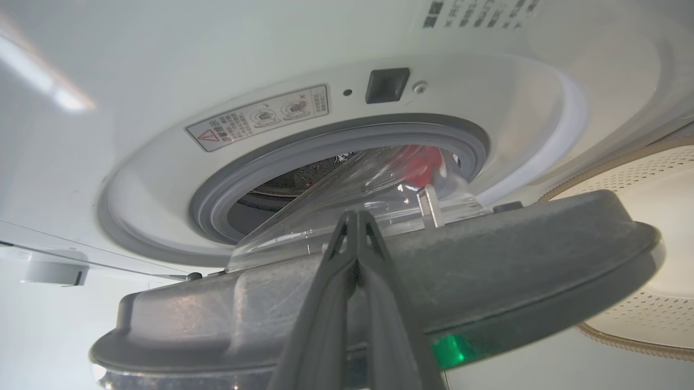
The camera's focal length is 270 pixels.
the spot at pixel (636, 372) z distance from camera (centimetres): 38
